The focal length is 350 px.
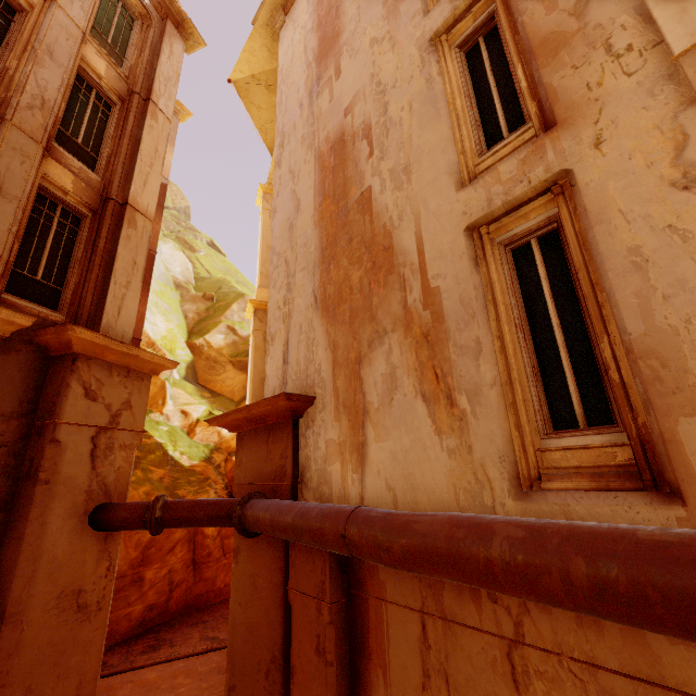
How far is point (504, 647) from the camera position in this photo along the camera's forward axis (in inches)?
127

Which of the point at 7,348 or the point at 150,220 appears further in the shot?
the point at 150,220

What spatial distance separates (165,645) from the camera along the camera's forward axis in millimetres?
10492

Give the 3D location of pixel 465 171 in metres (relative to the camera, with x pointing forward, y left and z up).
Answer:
(4.91, -1.66, 2.49)

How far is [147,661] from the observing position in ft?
31.2

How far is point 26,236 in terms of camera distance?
7242mm

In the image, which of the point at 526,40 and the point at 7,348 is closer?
the point at 526,40

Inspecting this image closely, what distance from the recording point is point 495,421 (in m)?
3.78

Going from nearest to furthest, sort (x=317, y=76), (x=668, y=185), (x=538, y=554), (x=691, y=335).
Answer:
(x=538, y=554), (x=691, y=335), (x=668, y=185), (x=317, y=76)

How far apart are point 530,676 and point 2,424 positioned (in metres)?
8.51

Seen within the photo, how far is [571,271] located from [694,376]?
5.11ft

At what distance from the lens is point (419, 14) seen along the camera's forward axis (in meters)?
6.25

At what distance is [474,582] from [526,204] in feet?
13.1

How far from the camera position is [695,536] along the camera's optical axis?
1768 mm

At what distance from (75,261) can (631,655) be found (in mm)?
10846

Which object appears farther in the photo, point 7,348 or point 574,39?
point 7,348

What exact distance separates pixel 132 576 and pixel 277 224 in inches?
481

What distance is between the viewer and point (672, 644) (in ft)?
8.04

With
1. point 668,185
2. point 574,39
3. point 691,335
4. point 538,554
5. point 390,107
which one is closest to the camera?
point 538,554

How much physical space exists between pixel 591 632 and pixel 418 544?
1.49m

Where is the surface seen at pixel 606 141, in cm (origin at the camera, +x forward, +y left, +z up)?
(348, -258, 206)

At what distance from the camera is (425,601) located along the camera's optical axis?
390cm

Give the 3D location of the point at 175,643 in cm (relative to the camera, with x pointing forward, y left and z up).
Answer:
(1060, 525, -899)
